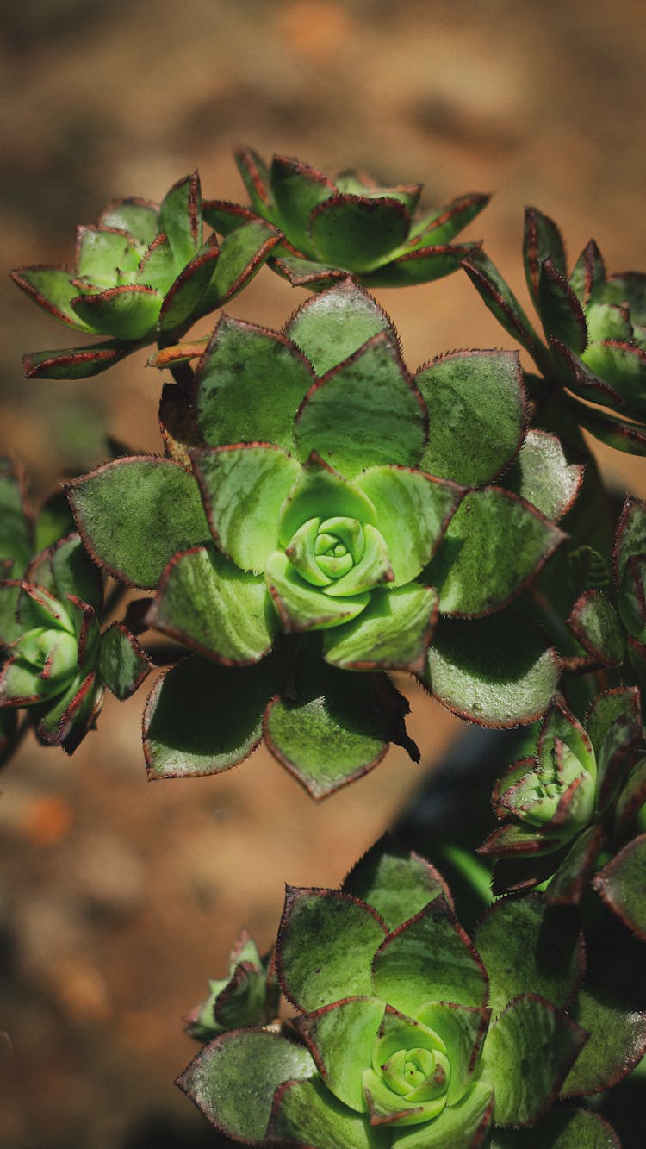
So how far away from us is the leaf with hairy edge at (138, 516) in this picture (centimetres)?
32.5

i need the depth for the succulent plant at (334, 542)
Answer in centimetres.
32.9

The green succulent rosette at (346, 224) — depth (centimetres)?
36.4

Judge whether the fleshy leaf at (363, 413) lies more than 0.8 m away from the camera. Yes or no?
No.

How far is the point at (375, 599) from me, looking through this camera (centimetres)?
32.6

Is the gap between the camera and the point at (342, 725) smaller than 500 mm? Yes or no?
Yes.

